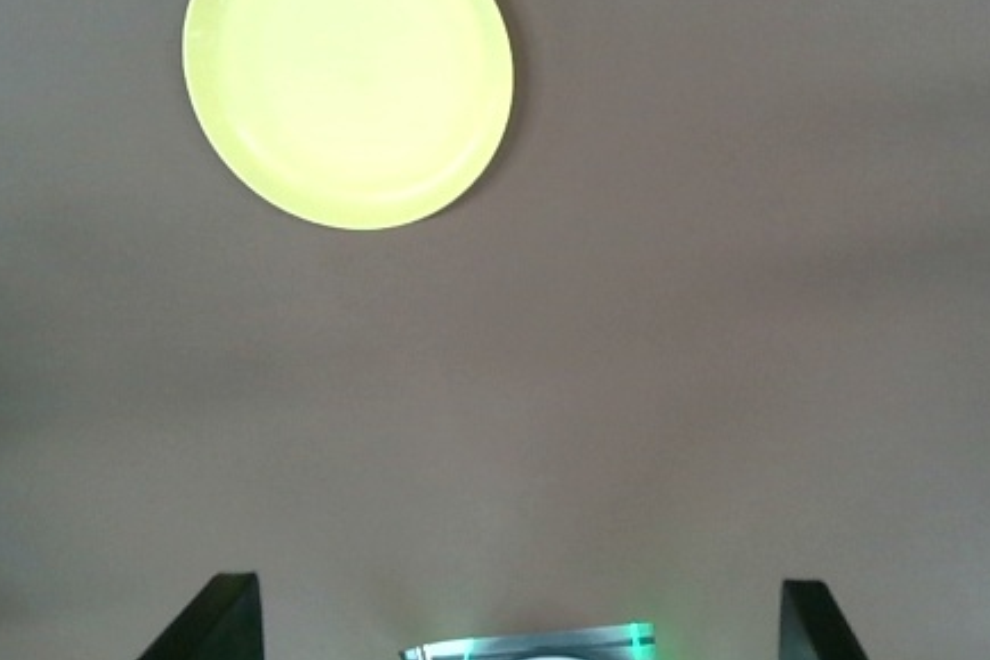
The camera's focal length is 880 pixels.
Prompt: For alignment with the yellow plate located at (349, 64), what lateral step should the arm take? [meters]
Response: left 0.123 meters

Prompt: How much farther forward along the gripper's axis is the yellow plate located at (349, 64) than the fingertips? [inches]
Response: roughly 14.2 inches

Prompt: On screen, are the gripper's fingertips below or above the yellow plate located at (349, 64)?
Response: below

